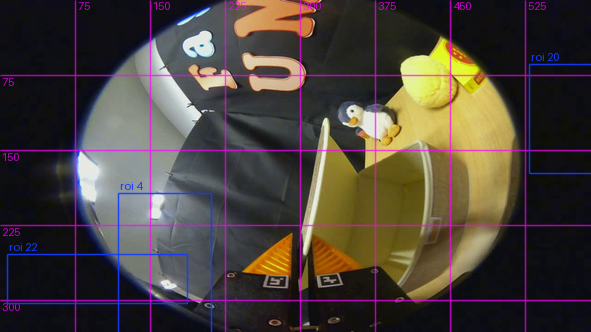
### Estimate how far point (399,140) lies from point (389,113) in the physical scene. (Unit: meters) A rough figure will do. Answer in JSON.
{"answer_m": 0.11}

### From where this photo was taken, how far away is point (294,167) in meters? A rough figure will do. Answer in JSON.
{"answer_m": 0.97}

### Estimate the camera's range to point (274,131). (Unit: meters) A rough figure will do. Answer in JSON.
{"answer_m": 1.02}

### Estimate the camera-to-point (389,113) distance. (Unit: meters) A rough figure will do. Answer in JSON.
{"answer_m": 0.42}

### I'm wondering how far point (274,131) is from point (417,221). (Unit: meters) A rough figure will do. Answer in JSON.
{"answer_m": 1.01}

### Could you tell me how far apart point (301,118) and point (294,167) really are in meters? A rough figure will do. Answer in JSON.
{"answer_m": 0.40}

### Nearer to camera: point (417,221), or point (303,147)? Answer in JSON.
{"answer": "point (417,221)"}

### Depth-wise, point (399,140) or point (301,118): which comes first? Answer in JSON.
{"answer": "point (399,140)"}

